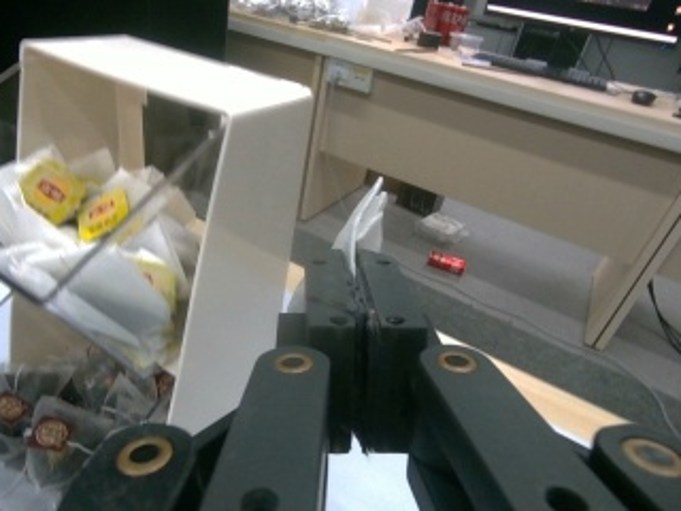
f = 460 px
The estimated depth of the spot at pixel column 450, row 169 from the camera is 1.57m.
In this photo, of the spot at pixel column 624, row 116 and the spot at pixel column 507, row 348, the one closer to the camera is the spot at pixel column 624, row 116.
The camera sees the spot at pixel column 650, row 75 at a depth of 2.31m.
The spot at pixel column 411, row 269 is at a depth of 1.81m.
